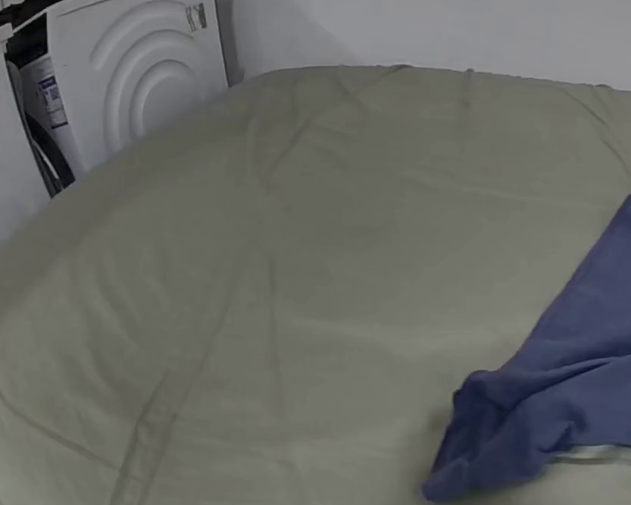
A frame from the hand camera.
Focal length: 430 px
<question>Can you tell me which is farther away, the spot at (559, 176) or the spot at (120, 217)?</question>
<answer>The spot at (120, 217).</answer>
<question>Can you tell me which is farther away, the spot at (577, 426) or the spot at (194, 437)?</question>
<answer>The spot at (194, 437).</answer>
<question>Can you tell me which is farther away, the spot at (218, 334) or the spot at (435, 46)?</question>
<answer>The spot at (435, 46).</answer>
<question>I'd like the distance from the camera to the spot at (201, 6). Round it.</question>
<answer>1.10m.</answer>
